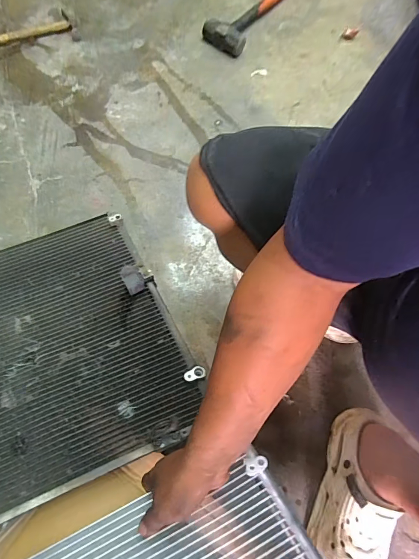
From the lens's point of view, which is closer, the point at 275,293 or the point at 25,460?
the point at 275,293

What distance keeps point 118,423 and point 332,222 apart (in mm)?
473

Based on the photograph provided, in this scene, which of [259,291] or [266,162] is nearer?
[259,291]

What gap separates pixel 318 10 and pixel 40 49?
0.85m

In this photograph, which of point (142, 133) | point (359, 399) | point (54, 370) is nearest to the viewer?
point (54, 370)

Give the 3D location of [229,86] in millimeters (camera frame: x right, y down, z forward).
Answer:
(39, -526, 1045)

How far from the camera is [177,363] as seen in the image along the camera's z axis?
61.4 centimetres

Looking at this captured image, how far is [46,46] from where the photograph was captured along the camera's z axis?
996mm

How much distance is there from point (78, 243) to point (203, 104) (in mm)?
548

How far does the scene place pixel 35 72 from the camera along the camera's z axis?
0.95m

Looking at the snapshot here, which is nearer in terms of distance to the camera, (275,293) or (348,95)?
(275,293)

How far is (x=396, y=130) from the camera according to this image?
219 mm

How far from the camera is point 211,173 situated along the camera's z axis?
39.3 cm

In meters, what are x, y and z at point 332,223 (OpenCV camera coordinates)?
(0.082, -0.035, 0.258)

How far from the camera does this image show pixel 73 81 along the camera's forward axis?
3.141 ft

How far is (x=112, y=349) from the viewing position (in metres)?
0.61

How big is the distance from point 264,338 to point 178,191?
624 mm

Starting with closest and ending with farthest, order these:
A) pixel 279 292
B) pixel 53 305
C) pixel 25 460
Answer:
pixel 279 292 → pixel 25 460 → pixel 53 305

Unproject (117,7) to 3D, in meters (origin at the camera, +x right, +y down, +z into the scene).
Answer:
(-0.295, -0.804, 1.098)

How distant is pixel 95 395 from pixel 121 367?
7.1 cm

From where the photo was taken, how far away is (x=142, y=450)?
0.51 m

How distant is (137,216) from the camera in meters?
0.82

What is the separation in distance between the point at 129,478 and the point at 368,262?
0.53 meters
